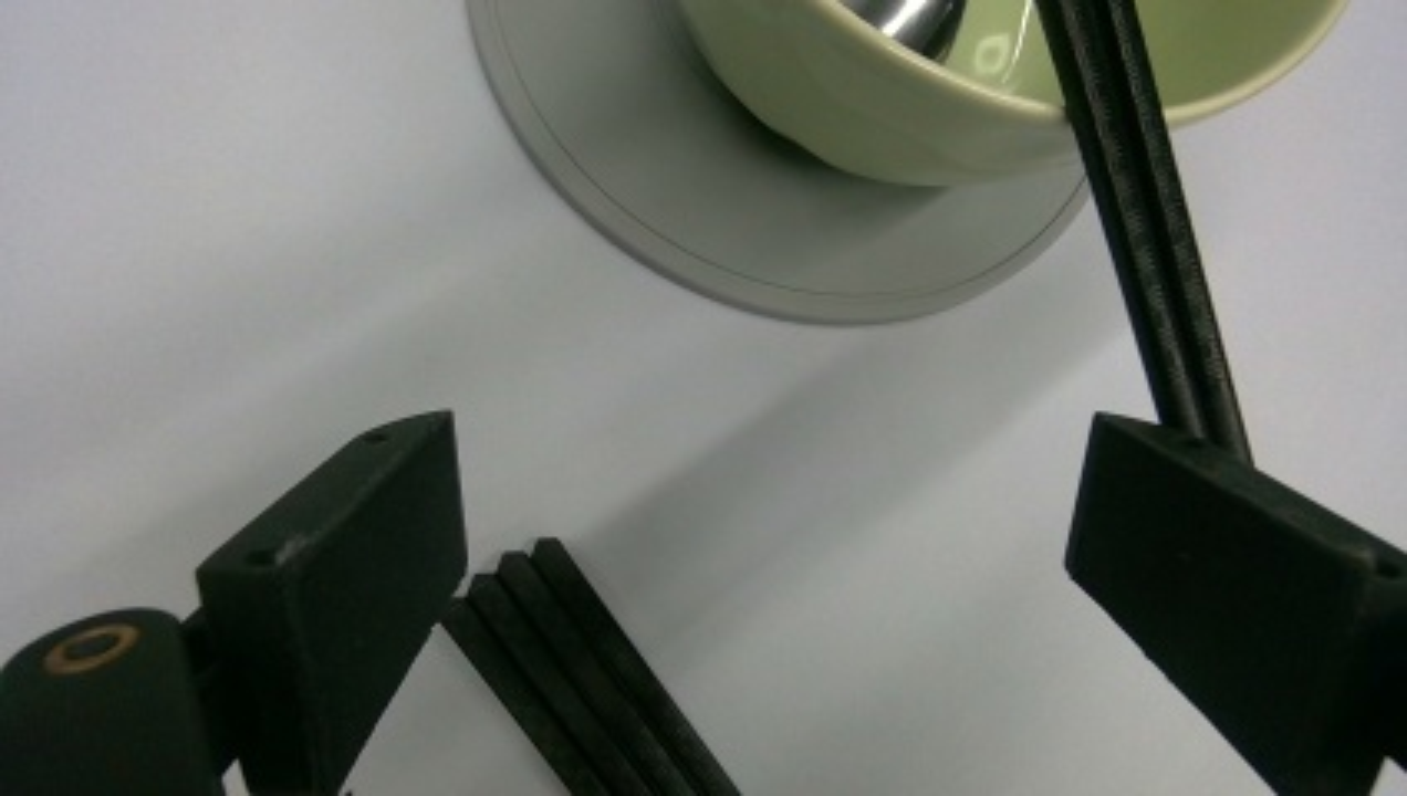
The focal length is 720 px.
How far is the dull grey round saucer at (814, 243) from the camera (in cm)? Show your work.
Real size ≈ 12.2 cm
Opposite edges: (484, 60), (1001, 278)
Apparent size = √((1001 - 484)² + (278 - 60)²) = 561 px
Distance from the camera = focal length × real size / apparent size = 720 × 12.2 / 561 = 15.7 cm
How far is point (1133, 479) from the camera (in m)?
0.08
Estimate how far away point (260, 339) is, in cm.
13.5
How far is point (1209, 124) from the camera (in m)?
0.19
